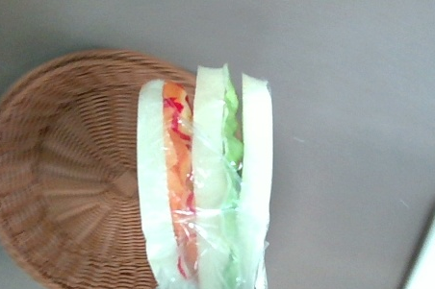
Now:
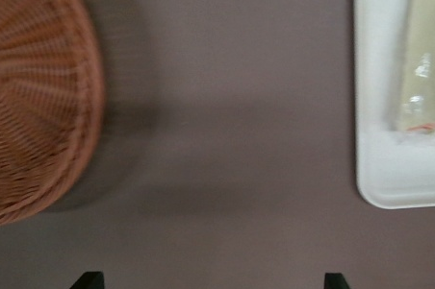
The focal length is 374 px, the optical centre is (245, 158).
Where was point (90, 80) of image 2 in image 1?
hidden
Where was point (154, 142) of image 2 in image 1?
hidden
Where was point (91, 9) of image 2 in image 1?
hidden
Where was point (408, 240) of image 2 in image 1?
out of view
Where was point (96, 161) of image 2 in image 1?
hidden
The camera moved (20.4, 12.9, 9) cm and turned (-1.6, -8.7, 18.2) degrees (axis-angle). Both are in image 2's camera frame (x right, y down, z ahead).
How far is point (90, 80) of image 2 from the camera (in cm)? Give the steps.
Same point in image 1: hidden, so can't triangulate
Depth by eye ≈ 30.4 cm
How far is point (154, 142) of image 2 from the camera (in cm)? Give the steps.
Same point in image 1: hidden, so can't triangulate
Depth by eye ≈ 37.2 cm
